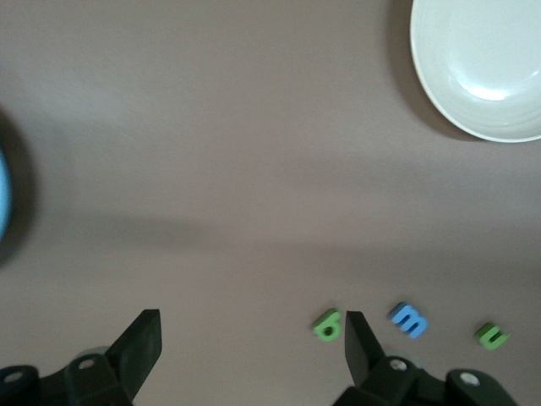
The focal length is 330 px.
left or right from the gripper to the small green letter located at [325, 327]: right
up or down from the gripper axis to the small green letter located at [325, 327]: down
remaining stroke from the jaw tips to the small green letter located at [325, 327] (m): 0.17
